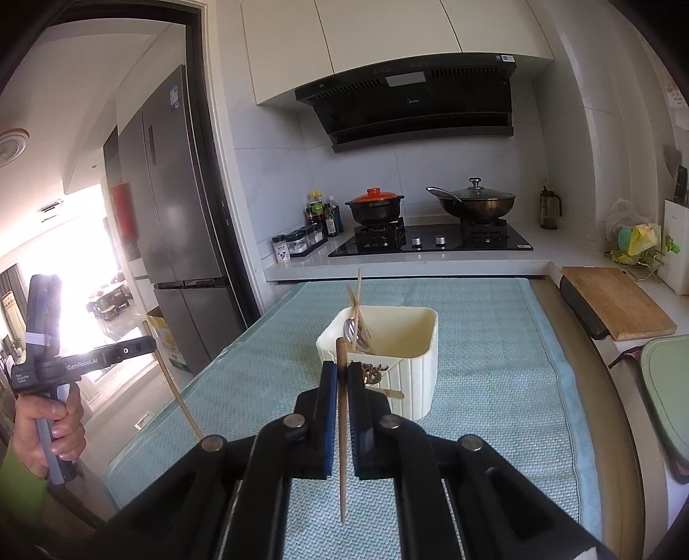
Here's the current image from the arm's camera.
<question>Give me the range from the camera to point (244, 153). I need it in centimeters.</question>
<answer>Approx. 89.1 cm.</answer>
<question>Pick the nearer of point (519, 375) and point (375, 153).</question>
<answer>Point (519, 375).</answer>
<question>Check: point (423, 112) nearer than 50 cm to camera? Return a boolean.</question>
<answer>False</answer>
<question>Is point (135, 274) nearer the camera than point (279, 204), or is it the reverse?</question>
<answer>Point (279, 204).</answer>
